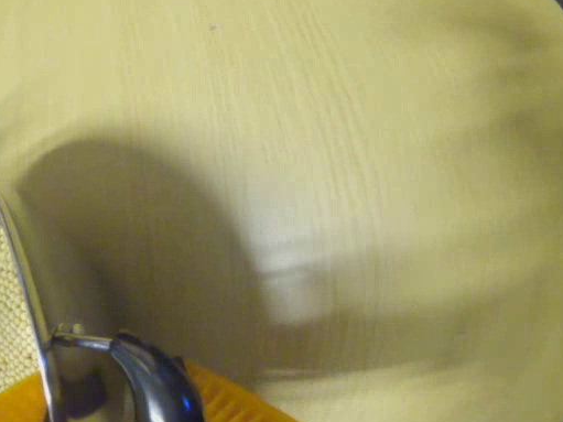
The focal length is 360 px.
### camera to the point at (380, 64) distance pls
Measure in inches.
About 6.6 in.

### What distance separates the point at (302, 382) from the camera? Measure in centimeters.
About 16.3 cm.

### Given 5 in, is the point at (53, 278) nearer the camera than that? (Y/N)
Y.

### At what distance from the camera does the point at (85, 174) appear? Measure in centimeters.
About 20.5 cm.

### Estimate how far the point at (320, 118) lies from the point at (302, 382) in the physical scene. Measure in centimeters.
About 14.7 cm.

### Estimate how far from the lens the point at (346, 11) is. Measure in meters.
About 0.171 m.

